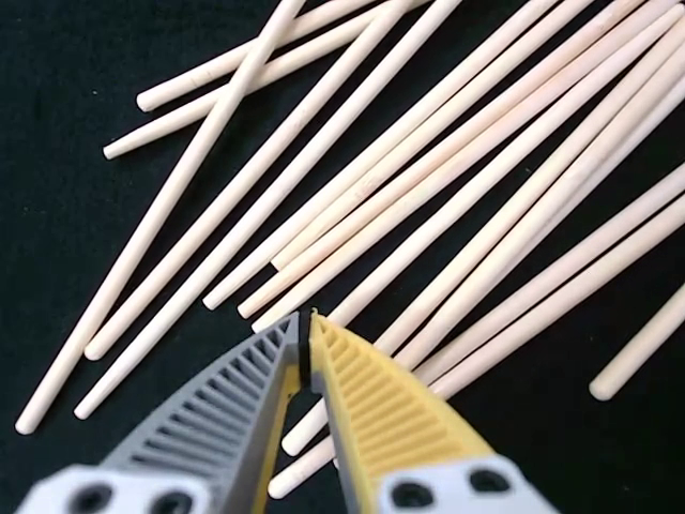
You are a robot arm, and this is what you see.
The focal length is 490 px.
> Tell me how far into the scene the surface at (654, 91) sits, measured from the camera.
0.131 m
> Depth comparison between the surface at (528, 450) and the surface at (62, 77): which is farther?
The surface at (62, 77)
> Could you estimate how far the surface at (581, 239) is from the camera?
0.133 m
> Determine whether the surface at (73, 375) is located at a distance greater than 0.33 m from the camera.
Nope
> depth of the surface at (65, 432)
0.149 m
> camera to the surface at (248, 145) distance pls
0.152 m
